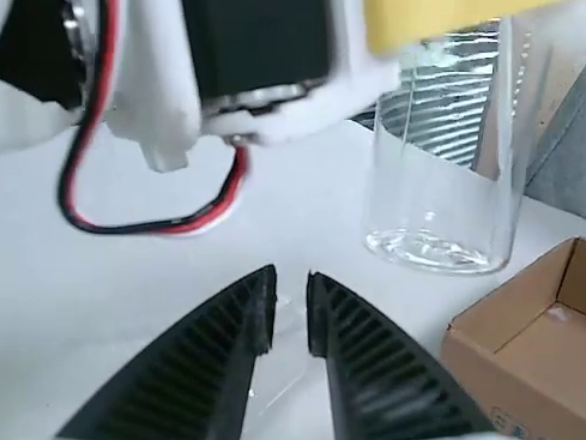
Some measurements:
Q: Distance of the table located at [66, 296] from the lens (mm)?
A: 381mm
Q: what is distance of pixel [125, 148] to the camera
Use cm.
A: 65.9cm
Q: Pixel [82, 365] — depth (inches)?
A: 12.6in
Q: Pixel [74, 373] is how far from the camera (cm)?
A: 31.4cm
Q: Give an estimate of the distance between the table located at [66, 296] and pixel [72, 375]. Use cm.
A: 8.4cm
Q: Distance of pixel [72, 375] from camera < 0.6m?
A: Yes
